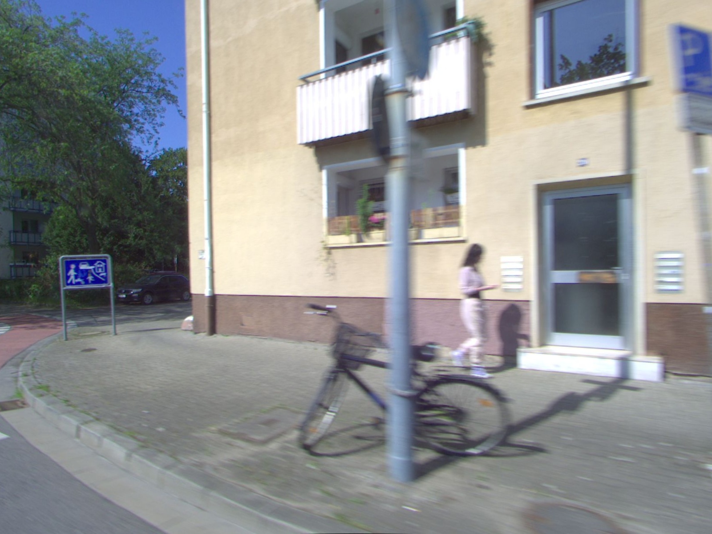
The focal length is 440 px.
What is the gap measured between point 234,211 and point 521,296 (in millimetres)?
5844

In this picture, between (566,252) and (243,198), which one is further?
(243,198)

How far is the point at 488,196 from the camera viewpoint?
250 inches

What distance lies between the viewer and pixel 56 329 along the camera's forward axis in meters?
12.8

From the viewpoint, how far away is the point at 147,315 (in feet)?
56.5

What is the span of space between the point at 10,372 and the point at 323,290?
5246 mm

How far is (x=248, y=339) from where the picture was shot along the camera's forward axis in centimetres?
860

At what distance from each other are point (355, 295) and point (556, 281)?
10.4 feet

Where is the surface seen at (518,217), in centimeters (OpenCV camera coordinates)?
(227, -66, 613)

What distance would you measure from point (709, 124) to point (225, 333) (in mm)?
8328

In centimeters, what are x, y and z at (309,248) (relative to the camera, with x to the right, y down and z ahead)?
(-85, -33, 803)

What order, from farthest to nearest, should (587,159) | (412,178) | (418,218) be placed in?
(418,218) > (587,159) > (412,178)

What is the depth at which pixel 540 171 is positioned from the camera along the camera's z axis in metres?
5.98

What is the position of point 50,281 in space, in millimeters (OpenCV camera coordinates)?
(-15635, 734, 22244)

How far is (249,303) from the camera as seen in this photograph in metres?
8.87

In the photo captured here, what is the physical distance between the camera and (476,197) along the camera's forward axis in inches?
253

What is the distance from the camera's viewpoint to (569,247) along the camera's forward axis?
6.04 m

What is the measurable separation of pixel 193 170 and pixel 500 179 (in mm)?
6737

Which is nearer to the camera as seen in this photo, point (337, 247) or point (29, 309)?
point (337, 247)

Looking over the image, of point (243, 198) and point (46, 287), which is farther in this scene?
point (46, 287)

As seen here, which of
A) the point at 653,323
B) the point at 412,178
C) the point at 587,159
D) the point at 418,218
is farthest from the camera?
the point at 418,218

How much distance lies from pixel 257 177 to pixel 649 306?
269 inches

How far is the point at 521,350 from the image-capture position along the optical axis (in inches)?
234
